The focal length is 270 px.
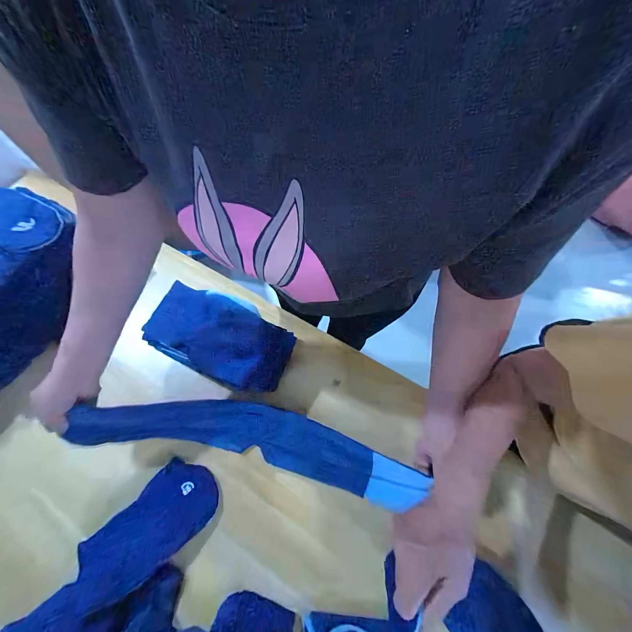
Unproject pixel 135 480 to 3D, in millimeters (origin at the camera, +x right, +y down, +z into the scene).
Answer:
(-368, 336, 555)

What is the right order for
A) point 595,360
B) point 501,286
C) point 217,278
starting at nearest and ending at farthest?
1. point 501,286
2. point 595,360
3. point 217,278

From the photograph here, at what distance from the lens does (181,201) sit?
0.223m

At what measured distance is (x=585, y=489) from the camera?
346mm

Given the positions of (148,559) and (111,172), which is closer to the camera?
(111,172)

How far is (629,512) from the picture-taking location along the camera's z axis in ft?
0.964

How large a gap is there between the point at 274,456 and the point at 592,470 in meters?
0.484

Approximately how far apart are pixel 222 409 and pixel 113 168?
449mm

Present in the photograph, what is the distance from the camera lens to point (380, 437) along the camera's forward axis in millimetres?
598

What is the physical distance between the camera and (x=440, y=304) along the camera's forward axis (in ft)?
1.277

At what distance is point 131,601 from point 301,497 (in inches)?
12.08

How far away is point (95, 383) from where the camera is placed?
1.428 feet

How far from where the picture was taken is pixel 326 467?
529 mm

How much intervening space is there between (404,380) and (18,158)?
283.4cm

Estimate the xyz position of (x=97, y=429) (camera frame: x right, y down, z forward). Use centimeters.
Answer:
(-38.5, 20.0, 48.0)

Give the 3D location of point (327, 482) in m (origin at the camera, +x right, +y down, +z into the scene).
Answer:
(0.021, 0.317, 0.519)

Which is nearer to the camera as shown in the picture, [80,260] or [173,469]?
[80,260]

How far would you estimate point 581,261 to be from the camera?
0.353m

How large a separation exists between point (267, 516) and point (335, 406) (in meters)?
0.274

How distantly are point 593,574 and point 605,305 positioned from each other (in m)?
0.489

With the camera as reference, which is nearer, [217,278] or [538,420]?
[538,420]

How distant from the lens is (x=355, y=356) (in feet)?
2.185

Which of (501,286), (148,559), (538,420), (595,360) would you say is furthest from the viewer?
(148,559)
